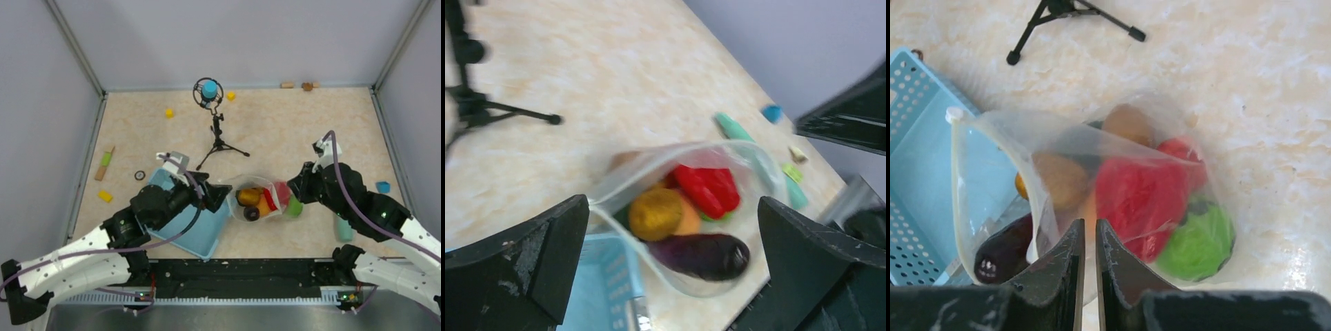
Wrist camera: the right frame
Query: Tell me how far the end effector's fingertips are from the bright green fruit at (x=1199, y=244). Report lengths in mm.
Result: The fingertips are 158 mm from the bright green fruit at (x=1199, y=244).
